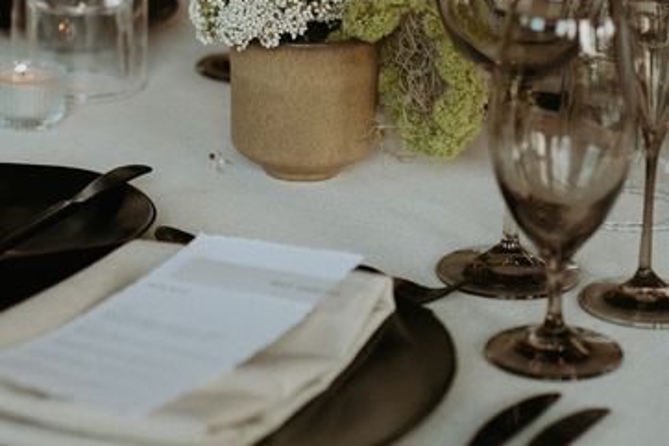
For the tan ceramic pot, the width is 0.08 metres.
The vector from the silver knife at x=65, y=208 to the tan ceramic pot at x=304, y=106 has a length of 0.16 metres.
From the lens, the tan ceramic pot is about 1.58 metres away.
